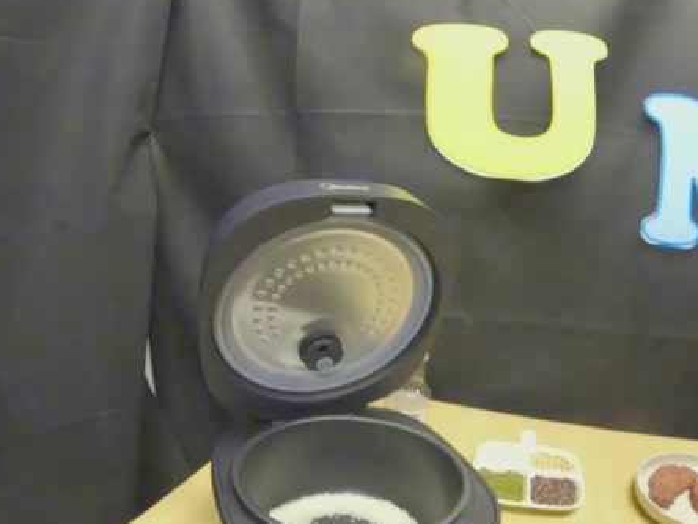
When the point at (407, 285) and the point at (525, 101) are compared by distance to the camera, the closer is the point at (407, 285).
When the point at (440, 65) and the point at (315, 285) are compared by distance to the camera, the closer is the point at (315, 285).
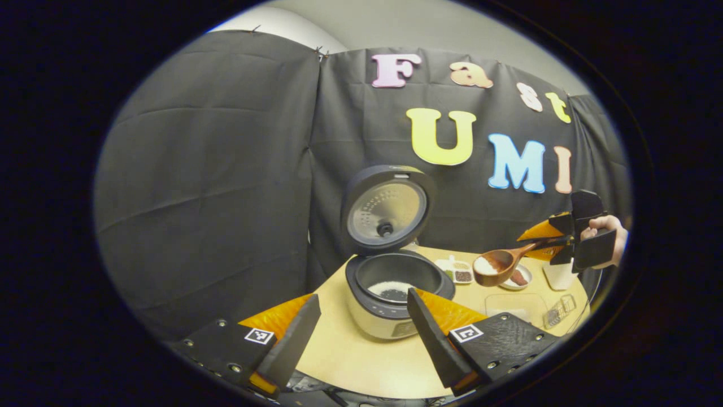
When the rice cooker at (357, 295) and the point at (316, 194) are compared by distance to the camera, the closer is the rice cooker at (357, 295).
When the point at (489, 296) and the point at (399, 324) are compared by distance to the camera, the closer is the point at (399, 324).
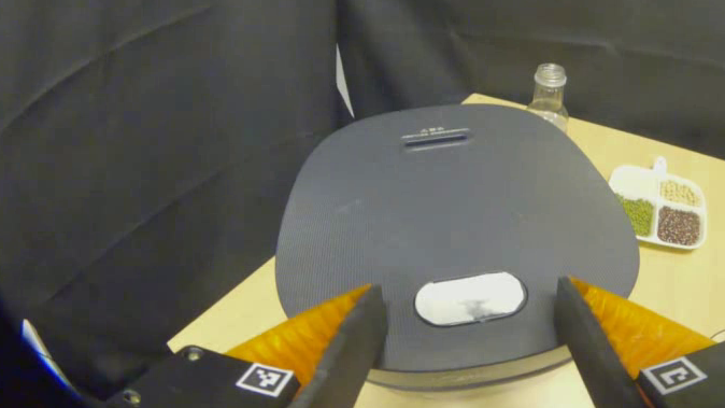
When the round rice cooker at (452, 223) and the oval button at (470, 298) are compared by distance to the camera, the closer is the oval button.
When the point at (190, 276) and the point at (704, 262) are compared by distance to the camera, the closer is the point at (704, 262).
